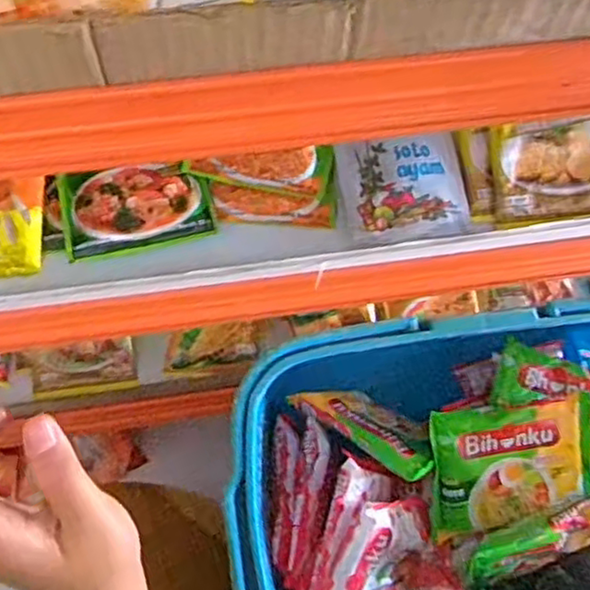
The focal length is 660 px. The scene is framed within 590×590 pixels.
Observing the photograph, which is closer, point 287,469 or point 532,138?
point 532,138

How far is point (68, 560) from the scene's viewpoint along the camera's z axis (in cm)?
28.8

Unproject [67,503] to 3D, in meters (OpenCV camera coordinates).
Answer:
(-0.097, 0.089, 0.283)

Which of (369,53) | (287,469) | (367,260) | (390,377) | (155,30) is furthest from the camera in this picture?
(390,377)

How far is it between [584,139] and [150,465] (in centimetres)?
78.8

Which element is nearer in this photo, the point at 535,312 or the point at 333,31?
the point at 333,31

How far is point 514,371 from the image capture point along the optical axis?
23.23 inches

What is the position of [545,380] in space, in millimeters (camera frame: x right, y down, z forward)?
(225, 77, 595)

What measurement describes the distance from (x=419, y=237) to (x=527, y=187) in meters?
0.09

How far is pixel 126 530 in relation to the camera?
0.32 metres

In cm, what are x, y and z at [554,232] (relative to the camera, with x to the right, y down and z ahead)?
(19.0, -4.6, 48.4)

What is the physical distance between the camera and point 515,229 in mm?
480

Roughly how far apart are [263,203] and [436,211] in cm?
12.4

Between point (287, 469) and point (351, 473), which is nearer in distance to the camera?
point (351, 473)

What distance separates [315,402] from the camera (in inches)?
23.19

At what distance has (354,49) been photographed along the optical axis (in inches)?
10.75

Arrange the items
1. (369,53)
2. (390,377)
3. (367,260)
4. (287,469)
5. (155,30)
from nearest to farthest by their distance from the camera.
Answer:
(155,30)
(369,53)
(367,260)
(287,469)
(390,377)

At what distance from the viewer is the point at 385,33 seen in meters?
0.27

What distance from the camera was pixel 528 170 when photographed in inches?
18.86

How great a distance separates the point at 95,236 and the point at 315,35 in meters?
0.25

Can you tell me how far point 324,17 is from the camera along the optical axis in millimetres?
255

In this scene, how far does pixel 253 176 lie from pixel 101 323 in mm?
149

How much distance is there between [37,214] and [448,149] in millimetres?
295
